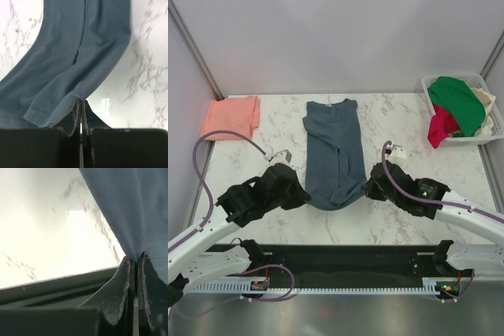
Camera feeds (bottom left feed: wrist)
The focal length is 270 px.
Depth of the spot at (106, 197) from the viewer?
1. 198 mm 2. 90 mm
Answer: 1
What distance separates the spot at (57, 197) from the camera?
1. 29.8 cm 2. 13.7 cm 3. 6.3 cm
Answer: 1
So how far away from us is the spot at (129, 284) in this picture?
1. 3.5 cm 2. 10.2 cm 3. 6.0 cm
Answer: 2
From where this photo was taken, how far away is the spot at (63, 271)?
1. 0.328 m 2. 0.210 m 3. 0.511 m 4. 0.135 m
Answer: 1
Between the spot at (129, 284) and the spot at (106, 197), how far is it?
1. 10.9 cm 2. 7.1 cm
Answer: 1
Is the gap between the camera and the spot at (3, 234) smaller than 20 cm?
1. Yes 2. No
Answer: 2
